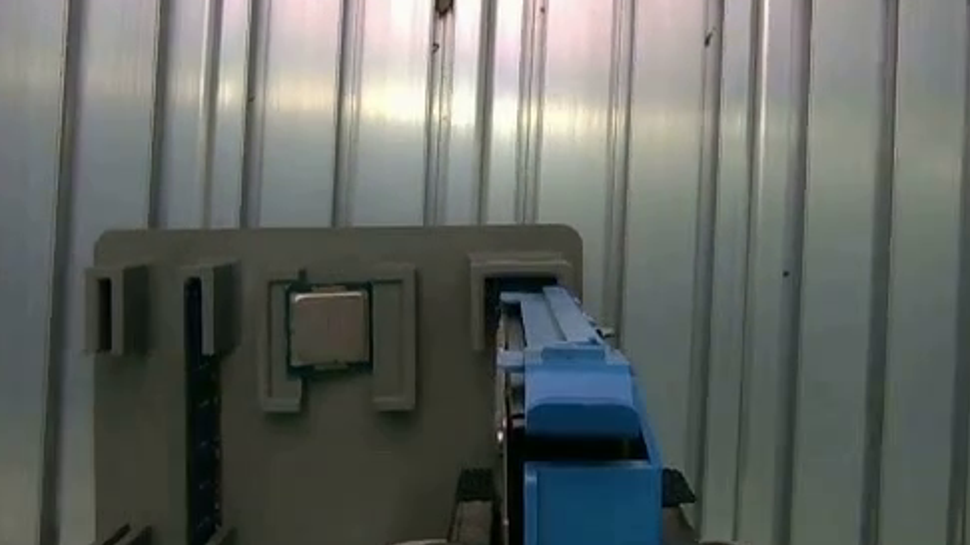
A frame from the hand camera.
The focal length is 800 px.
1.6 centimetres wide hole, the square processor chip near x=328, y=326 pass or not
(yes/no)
no
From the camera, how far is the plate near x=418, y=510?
The plate near x=418, y=510 has a depth from the camera of 34 centimetres.
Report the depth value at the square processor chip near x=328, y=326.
The depth of the square processor chip near x=328, y=326 is 33 centimetres.
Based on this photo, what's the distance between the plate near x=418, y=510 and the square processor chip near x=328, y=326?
Straight-line distance, the plate near x=418, y=510 to the square processor chip near x=328, y=326: 9 centimetres.
